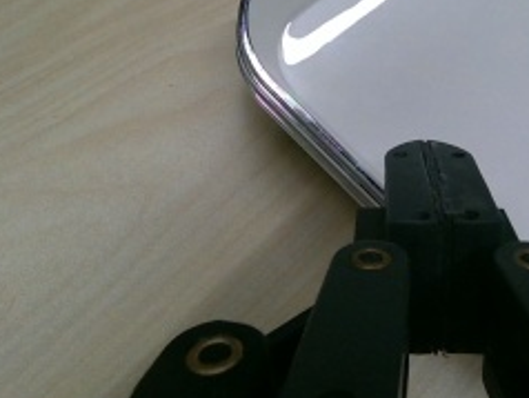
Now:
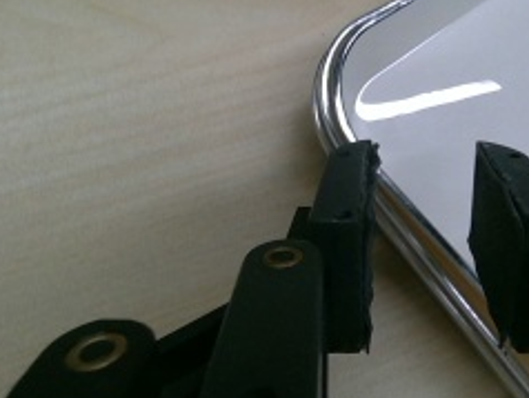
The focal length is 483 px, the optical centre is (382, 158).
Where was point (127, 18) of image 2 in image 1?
[107, 188]
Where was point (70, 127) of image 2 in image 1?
[107, 327]
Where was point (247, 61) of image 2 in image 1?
[239, 171]
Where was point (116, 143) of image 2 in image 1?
[157, 319]
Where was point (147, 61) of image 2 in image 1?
[146, 221]
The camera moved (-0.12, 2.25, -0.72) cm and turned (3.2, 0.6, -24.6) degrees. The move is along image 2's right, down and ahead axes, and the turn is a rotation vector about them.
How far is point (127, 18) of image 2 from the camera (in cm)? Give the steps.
Same point in image 1: (107, 188)
Lens distortion: small
Corrected for the turn = (107, 188) rotated by (-3.2, -0.6, 24.6) degrees = (108, 96)
Shift in y = 96 − 18 = 78 px
Pixels from centre = 96 − 158 = -62 px
Depth = (focal length × move down − pixels from centre × move ahead) ÷ shift = (483 × 2.25 − (-62) × (-0.72)) ÷ 78 = (1086.75 − 44.64) ÷ 78 = 1042.11 ÷ 78 = 13.4 cm
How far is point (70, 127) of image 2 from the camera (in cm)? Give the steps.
Same point in image 1: (107, 327)
Lens distortion: small
Corrected for the turn = (107, 327) rotated by (-3.2, -0.6, 24.6) degrees = (44, 223)
Shift in y = 223 − 127 = 96 px
Pixels from centre = 223 − 158 = 65 px
Depth = (focal length × move down − pixels from centre × move ahead) ÷ shift = (483 × 2.25 − 65 × (-0.72)) ÷ 96 = (1086.75 − (-46.8)) ÷ 96 = 1133.55 ÷ 96 = 11.8 cm
